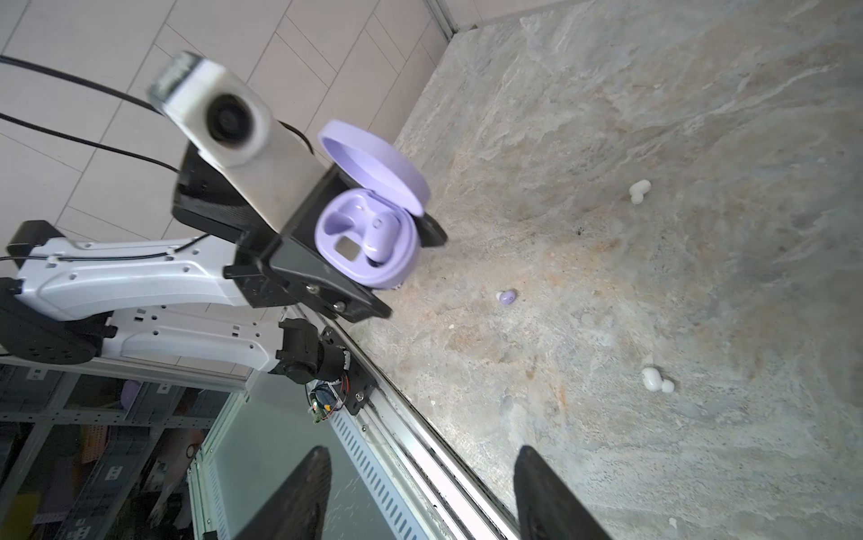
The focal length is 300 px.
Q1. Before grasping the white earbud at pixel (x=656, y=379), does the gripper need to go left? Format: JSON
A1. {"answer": false}

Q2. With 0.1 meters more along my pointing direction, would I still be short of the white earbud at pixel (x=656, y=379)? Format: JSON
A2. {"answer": true}

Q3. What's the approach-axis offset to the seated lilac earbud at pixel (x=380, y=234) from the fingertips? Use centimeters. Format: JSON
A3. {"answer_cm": 7.0}

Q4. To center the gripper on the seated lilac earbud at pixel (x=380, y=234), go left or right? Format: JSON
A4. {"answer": "left"}

